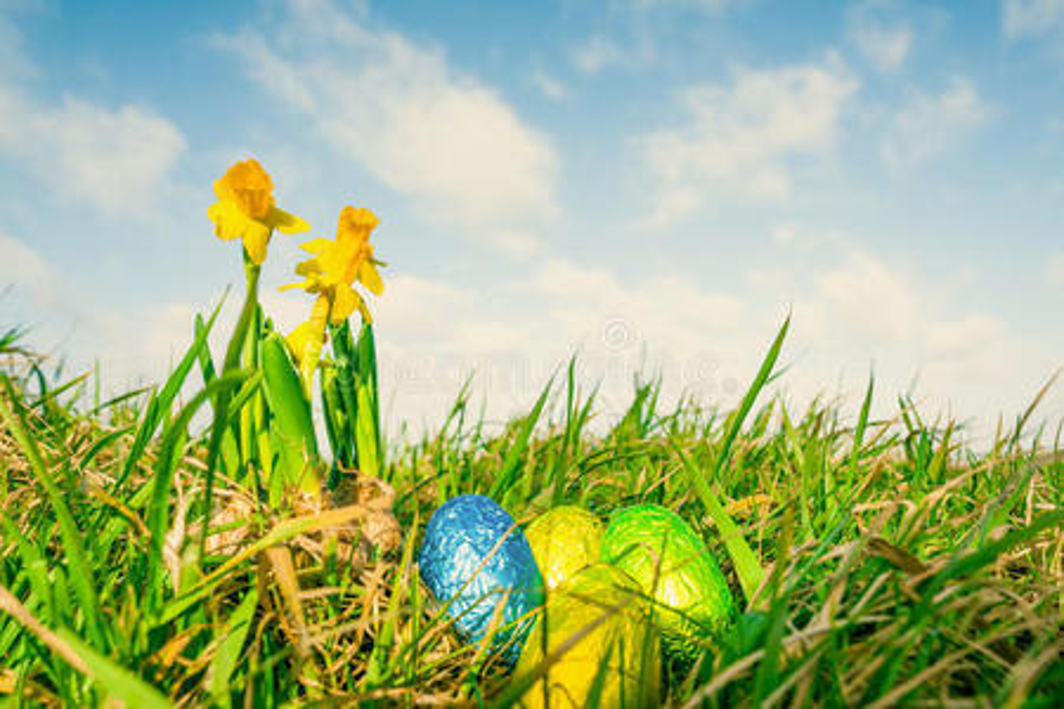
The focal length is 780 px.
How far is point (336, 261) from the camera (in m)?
0.27
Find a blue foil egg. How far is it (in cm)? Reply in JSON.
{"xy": [481, 570], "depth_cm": 24.6}
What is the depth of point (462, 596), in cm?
24.6
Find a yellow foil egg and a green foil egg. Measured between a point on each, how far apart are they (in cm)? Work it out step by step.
Yellow foil egg: at (563, 542), depth ≈ 27.2 cm
Green foil egg: at (670, 575), depth ≈ 24.2 cm
Offset in the image plane ≈ 3.2 cm
Depth offset = 27.2 - 24.2 = 3.0 cm
Total distance = sqrt(offset in the image plane^2 + depth offset^2) = sqrt(3.2^2 + 3.0^2) = 4.4 cm
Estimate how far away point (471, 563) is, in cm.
25.0
